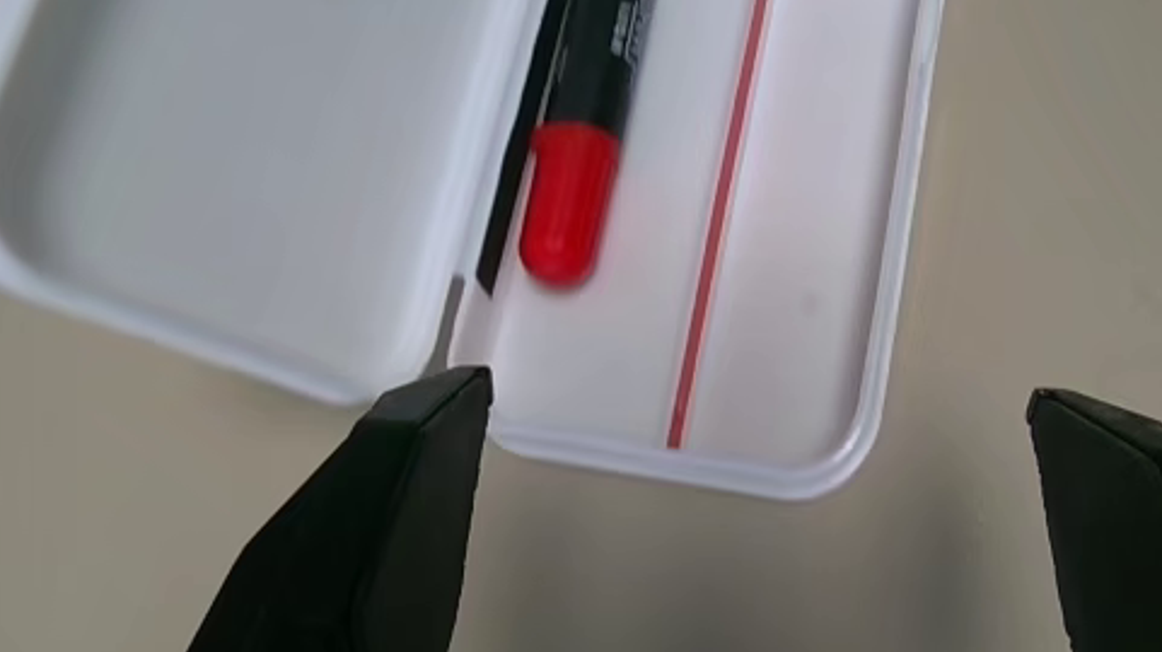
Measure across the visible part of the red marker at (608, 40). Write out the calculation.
Actual size ≈ 1.8 cm
Endpoints: (560, 30), (641, 47)
Size in the image = √((641 − 560)² + (47 − 30)²) = 83 px
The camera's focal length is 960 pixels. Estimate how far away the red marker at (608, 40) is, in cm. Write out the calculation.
Distance = focal length × actual size ÷ size in the image = 960 × 1.8 ÷ 83 = 20.8 cm
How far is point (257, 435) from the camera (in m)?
0.21
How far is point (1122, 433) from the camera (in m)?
0.10
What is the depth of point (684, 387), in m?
0.19
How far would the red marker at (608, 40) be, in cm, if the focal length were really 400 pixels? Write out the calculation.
Distance = focal length × actual size ÷ size in the image = 400 × 1.8 ÷ 83 = 8.7 cm
